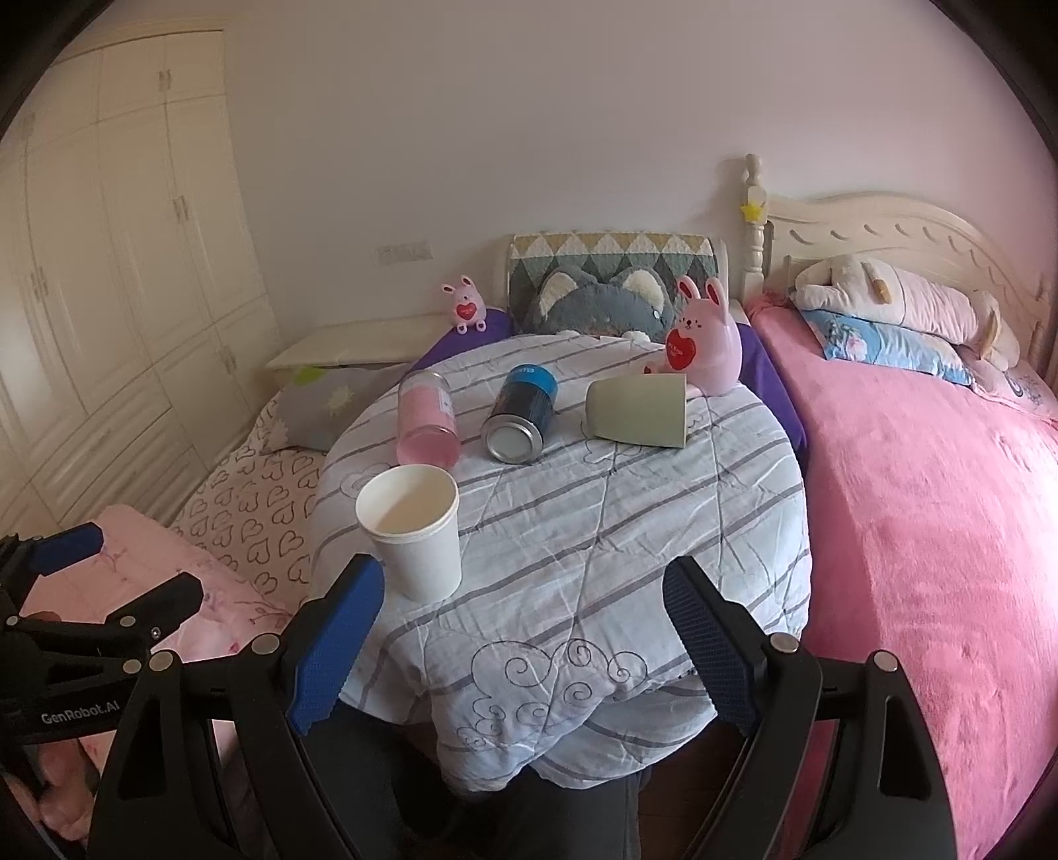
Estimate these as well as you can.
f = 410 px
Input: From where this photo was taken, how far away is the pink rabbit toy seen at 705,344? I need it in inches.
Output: 17.3 inches
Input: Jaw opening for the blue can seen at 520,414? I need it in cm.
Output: 5.9 centimeters
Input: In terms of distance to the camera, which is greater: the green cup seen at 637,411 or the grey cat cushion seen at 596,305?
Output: the grey cat cushion
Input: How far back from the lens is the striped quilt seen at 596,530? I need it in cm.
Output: 33.4 centimeters
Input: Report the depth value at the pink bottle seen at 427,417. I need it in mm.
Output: 395 millimeters
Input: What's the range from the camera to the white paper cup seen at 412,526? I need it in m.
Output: 0.253 meters
